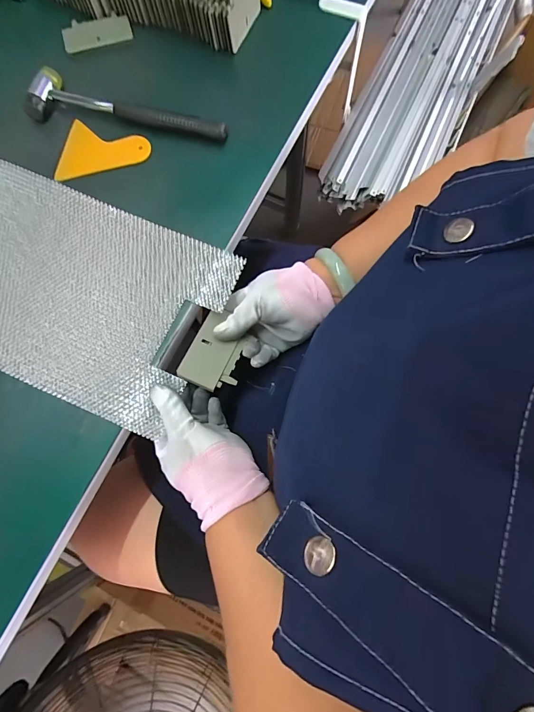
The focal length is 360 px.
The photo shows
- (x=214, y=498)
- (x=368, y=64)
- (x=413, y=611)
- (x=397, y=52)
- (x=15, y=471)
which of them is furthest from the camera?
(x=368, y=64)

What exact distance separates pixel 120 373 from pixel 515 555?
1.061 feet

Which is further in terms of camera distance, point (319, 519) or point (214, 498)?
point (214, 498)

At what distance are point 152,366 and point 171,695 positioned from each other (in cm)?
59.5

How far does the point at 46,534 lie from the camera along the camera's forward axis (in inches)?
14.47

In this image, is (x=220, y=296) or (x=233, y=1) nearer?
(x=220, y=296)

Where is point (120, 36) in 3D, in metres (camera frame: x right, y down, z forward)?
(-0.184, -0.401, 0.449)

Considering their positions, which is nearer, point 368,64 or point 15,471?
point 15,471

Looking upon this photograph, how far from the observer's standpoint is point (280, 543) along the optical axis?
0.157 meters

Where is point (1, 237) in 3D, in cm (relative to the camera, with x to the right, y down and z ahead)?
(-28.2, -12.6, 38.0)

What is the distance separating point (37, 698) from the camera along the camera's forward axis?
1.818 feet

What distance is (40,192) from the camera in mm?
388

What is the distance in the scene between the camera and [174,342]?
358 millimetres

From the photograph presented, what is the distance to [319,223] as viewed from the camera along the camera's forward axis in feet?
3.989

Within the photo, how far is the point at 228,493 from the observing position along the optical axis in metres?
0.289

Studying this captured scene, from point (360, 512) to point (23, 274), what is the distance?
15.72 inches

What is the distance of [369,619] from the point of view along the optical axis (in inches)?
5.03

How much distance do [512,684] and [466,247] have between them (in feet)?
0.560

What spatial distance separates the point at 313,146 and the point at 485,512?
1.403 meters

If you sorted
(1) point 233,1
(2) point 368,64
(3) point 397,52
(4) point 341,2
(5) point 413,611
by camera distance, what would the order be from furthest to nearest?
(2) point 368,64 > (3) point 397,52 > (4) point 341,2 > (1) point 233,1 > (5) point 413,611

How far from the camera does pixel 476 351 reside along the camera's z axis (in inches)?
5.79

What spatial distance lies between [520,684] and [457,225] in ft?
0.607

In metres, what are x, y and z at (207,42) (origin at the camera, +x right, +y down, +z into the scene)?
(-0.074, -0.392, 0.447)
